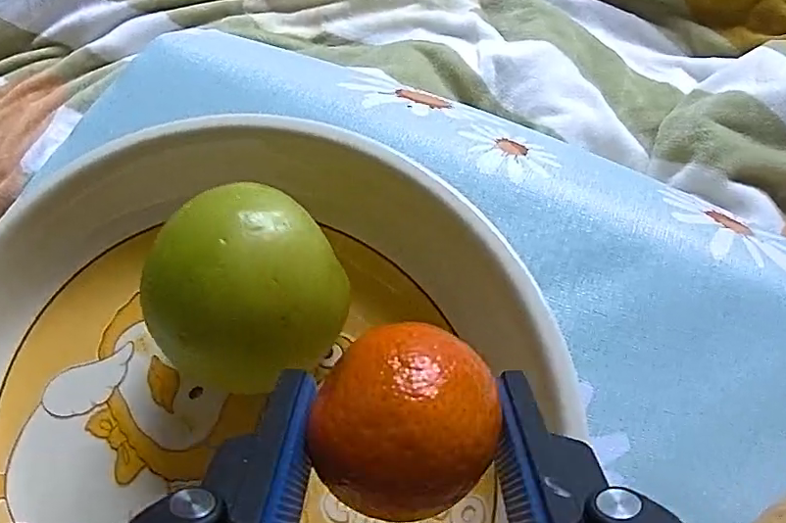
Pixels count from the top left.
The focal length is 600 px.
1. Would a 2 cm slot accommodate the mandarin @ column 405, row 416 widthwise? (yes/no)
no
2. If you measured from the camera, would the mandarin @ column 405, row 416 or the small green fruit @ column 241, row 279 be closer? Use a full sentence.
Of the mandarin @ column 405, row 416 and the small green fruit @ column 241, row 279, the shallower in depth is the mandarin.
